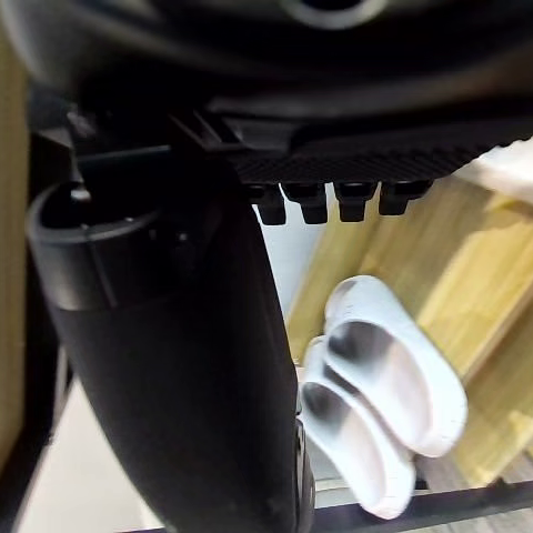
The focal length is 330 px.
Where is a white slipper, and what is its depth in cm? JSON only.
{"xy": [376, 466], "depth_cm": 29.5}
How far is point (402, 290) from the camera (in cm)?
35.0
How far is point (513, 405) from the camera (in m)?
0.370
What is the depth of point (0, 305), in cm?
15.8
